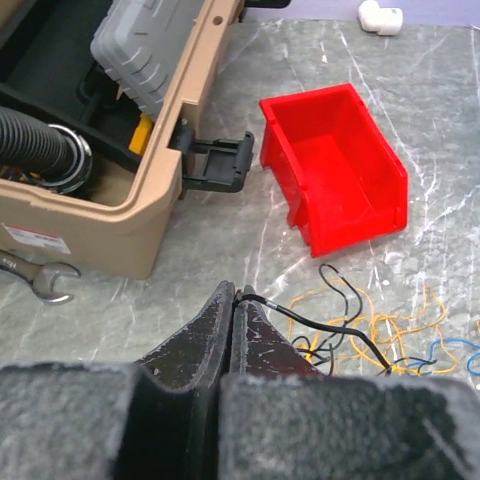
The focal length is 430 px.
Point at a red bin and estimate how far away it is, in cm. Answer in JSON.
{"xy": [330, 157], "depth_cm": 55.8}
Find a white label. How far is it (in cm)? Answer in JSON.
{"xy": [29, 237], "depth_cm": 38.1}
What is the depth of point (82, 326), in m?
0.429
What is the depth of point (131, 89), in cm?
44.9
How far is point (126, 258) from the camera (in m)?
0.397
